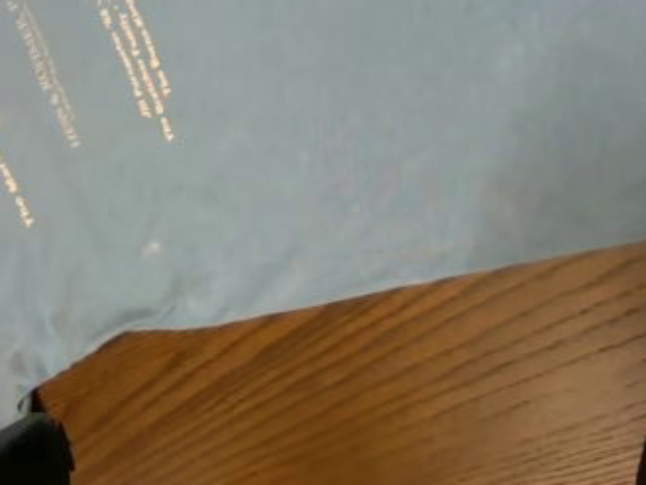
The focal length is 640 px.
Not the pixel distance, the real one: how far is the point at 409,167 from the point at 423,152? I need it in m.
Somewhere around 0.009 metres.

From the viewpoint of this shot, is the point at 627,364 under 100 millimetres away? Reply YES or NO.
NO

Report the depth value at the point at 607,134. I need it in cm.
Somewhere near 23.6 centimetres.

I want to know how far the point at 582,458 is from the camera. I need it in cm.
Estimated at 28.1 centimetres.

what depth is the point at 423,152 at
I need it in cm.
Roughly 26.8 centimetres.

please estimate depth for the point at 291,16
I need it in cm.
Maybe 27.5 centimetres.

